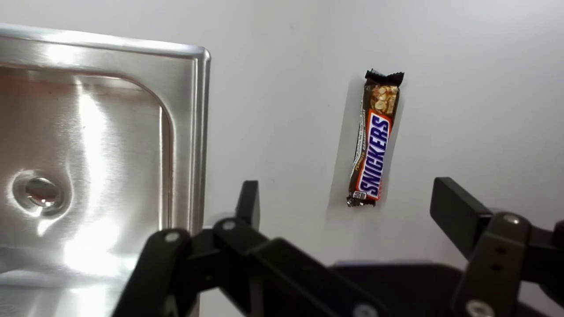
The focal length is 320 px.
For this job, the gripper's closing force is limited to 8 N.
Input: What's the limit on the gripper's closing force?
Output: 8 N
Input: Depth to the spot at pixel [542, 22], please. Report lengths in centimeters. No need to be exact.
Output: From the lens, the spot at pixel [542, 22] is about 29 centimetres away.
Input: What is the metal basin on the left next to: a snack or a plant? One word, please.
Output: Snack
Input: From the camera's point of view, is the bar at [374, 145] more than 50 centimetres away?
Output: no
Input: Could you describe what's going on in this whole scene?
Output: A Snickers bar lies on a plain, pale grey surface, to the right of a shiny stainless steel sink with a round drain. Dark gripper parts reach in along the bottom and right edges of the view.
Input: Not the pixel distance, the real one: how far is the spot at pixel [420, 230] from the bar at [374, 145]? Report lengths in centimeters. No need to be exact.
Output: From the spot at pixel [420, 230] to the bar at [374, 145] it is 13 centimetres.
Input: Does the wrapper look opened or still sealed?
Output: It looks sealed
